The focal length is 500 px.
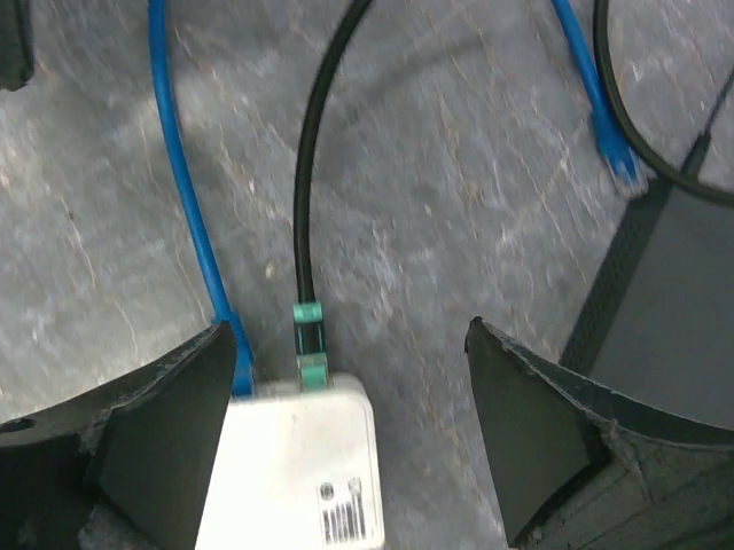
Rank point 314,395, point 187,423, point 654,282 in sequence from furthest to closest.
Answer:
point 654,282 → point 314,395 → point 187,423

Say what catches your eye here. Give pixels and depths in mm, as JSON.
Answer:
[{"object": "black box", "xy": [720, 309], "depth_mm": 227}, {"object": "loose blue plug", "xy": [614, 147], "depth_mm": 225}]

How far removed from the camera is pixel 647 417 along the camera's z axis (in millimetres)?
80

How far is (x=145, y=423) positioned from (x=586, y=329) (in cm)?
20.2

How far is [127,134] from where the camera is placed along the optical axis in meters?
0.197

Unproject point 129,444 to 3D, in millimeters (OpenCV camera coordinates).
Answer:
(-39, 28, 79)

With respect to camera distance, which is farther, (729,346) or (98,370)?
(729,346)

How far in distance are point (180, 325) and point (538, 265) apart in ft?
0.536

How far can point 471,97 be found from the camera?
222 millimetres

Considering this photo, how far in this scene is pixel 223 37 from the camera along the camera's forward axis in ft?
0.658

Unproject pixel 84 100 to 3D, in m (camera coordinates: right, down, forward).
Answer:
(-0.112, -0.069, 0.193)

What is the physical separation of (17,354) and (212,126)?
0.399ft

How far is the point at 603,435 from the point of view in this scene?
70 millimetres

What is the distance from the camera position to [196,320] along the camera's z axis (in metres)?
0.207

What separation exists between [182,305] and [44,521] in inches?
5.99

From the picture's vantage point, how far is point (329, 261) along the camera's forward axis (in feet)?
0.709

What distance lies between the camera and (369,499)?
200mm
